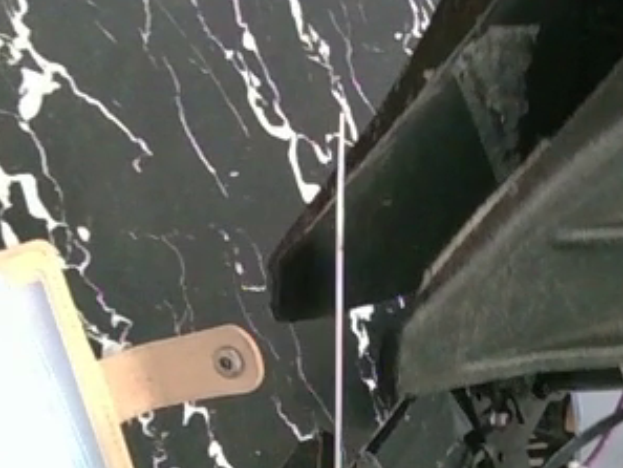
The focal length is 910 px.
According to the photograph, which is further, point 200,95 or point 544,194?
point 200,95

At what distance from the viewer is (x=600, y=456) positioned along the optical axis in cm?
62.9

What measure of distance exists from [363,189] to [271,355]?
0.194 metres

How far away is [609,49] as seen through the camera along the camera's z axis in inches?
7.51

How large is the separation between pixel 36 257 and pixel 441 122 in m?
0.142

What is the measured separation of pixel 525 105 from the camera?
190 mm

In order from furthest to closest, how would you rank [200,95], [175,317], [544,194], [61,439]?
[200,95] > [175,317] > [61,439] > [544,194]

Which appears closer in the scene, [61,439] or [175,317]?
[61,439]

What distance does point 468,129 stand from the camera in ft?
0.597

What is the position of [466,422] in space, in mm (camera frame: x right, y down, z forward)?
(83, 100, 472)

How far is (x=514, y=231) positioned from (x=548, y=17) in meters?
0.063

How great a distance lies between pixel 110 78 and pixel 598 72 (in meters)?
0.174

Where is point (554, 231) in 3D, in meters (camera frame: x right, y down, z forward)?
(0.040, 0.000, 0.149)

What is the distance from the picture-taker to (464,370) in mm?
147

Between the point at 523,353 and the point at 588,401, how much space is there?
50.1 centimetres

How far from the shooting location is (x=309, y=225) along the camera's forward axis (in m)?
0.168

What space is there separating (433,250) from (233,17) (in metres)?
0.211

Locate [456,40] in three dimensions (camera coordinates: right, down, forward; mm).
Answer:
(29, -37, 182)

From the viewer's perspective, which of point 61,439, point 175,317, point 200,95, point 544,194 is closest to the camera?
point 544,194

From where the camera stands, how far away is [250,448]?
1.104 feet

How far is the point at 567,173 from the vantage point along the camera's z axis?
0.478ft

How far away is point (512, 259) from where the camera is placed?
0.479ft
